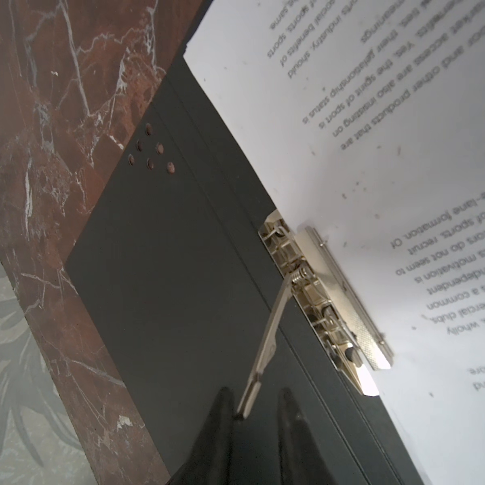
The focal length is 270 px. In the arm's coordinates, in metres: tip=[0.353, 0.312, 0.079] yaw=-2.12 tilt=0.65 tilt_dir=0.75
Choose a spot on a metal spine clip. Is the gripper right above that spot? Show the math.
Metal spine clip: pixel (327, 294)
Going straight down, the gripper lands at: (316, 320)
Error right in the image ≈ 0.004 m
Error up in the image ≈ 0.016 m
Image right, in the arm's axes = (cos(yaw), sin(yaw)) = (cos(-2.12), sin(-2.12)) = (-0.522, -0.853)
Image up, in the arm's axes = (-sin(yaw), cos(yaw)) = (0.853, -0.522)
Move = error right * image right + error up * image up = 0.004 * (-0.522, -0.853) + 0.016 * (0.853, -0.522) = (0.012, -0.012) m
Goal = tip + move = (0.353, 0.312) + (0.012, -0.012) = (0.365, 0.300) m
Length of the move = sqrt(0.012^2 + (-0.012)^2) = 0.017 m
Lined up (within 0.02 m)? 0.017 < 0.02, so yes
